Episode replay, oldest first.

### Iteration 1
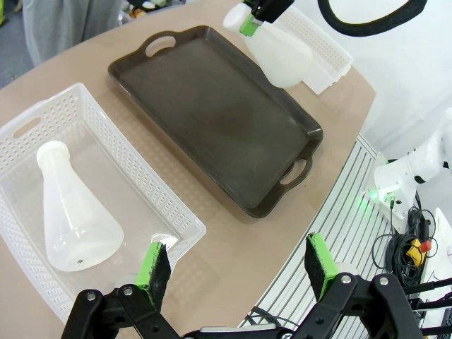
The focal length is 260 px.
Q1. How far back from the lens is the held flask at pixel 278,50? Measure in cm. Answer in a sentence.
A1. From where the picture was taken, the held flask at pixel 278,50 is about 38.7 centimetres away.

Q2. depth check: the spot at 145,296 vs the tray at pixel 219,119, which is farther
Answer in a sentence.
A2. For the spot at 145,296 versus the tray at pixel 219,119, the deeper object is the tray at pixel 219,119.


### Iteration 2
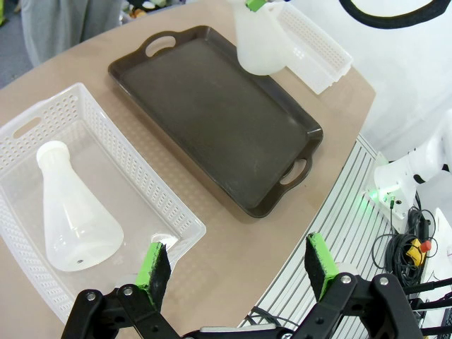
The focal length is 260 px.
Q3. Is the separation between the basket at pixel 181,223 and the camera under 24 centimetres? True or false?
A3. False

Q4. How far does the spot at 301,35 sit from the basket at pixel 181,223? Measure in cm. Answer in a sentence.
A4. The 3D distance between the basket at pixel 181,223 and the spot at 301,35 comes to 70.0 centimetres.

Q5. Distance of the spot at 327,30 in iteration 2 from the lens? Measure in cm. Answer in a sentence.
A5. The spot at 327,30 in iteration 2 lies at roughly 128.6 centimetres from the camera.

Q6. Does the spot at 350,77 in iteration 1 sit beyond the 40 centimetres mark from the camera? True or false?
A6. True

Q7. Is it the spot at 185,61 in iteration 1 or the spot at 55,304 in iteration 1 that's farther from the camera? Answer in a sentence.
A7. Checking the spot at 185,61 in iteration 1 against the spot at 55,304 in iteration 1, the farther from the camera turns out to be the spot at 185,61 in iteration 1.

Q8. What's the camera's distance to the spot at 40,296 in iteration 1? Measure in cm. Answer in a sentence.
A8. In camera coordinates, the spot at 40,296 in iteration 1 has a depth of 26.0 centimetres.

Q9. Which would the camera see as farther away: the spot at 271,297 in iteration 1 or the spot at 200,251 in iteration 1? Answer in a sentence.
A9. Between the spot at 200,251 in iteration 1 and the spot at 271,297 in iteration 1, the one that lies farther from the camera is the spot at 271,297 in iteration 1.

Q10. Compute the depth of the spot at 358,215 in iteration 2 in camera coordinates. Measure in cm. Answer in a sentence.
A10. The spot at 358,215 in iteration 2 lies at roughly 72.2 centimetres from the camera.

